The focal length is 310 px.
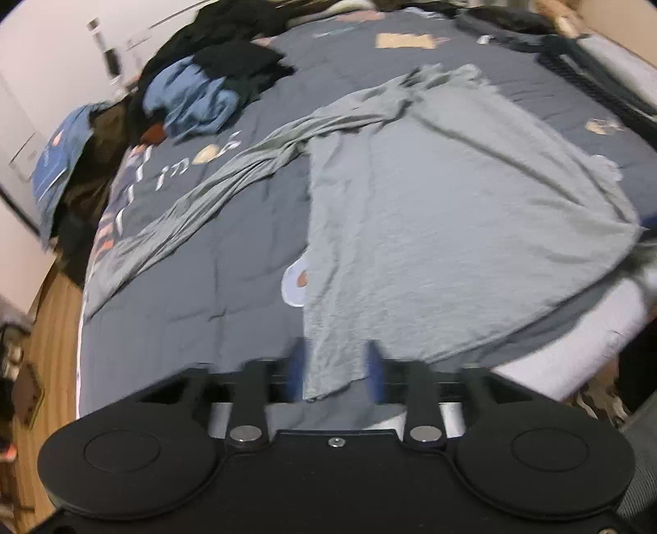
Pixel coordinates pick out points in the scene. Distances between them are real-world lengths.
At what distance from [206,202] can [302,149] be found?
0.170 meters

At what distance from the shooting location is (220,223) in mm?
414

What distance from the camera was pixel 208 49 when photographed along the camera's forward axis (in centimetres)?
57.0

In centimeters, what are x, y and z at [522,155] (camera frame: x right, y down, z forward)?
(28.2, -17.3, 37.8)

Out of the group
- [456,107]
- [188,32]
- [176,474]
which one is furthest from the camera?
[188,32]

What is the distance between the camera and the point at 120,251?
0.414 m

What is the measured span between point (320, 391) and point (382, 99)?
52.0cm

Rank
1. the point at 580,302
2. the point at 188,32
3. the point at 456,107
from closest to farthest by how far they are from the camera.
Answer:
the point at 580,302, the point at 456,107, the point at 188,32

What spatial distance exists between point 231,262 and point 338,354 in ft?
0.595

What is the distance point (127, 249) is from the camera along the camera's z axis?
1.347ft

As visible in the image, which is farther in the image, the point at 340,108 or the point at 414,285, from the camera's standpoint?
the point at 340,108

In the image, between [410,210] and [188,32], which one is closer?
[410,210]

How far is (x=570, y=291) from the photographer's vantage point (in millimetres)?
262

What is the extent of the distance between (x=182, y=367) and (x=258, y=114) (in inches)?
20.50

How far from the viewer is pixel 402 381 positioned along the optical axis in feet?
0.283

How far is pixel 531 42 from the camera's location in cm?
59.0

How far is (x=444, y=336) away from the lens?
10.85 inches

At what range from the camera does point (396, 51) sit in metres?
0.694

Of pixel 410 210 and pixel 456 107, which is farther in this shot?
pixel 456 107

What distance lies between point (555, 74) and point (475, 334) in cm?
78.6

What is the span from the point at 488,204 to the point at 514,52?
72.2 cm

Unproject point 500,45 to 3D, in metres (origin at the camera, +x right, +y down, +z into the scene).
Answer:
(0.519, -0.705, 0.663)

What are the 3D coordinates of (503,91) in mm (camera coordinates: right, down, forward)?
(362, -385, 506)
